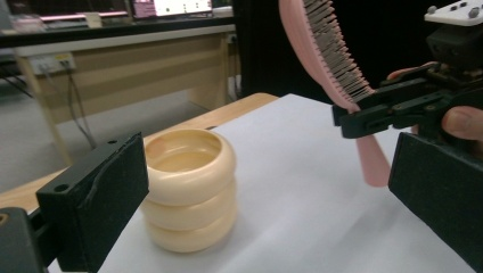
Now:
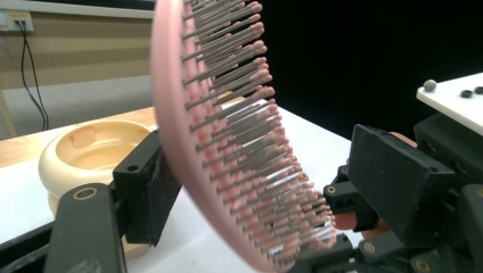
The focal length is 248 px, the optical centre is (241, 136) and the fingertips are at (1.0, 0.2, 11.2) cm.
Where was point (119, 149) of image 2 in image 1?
[188, 155]
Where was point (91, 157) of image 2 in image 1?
[166, 164]
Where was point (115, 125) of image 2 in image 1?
[180, 134]
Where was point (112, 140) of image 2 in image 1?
[179, 148]
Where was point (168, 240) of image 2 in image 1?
[240, 234]
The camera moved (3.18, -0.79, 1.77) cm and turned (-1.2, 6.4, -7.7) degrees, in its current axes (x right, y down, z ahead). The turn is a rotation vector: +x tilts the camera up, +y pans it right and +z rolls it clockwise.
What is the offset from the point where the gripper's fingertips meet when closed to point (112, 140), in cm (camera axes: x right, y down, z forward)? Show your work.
In image 1: (179, 148)
Lens distortion: small
With the camera's turn undone = (179, 148) rotated by (1.2, -6.4, 7.7) degrees = (148, 133)
Parallax in x = 148 - 112 = 36 px
Pixels from centre = 148 - 241 = -93 px
Depth = (focal length * move right - pixels from centre * move ahead) / parallax = (248 * 3.18 - (-93) * 1.77) / 36 = (788.64 - (-164.61)) / 36 = 953.25 / 36 = 26.5 cm
Right of the camera = (x - centre x) * depth / focal length = (112 - 241) * 26.5 / 248 = -13.8 cm
Down from the camera = (y - centre y) * depth / focal length = (140 - 136) * 26.5 / 248 = 0.4 cm
Offset = (right, down, depth) - fingertips = (-13.8, 0.4, 26.5) - (1.0, 0.2, 11.2) = (-14.8, 0.2, 15.3) cm
Is that point where the fingertips would close? no
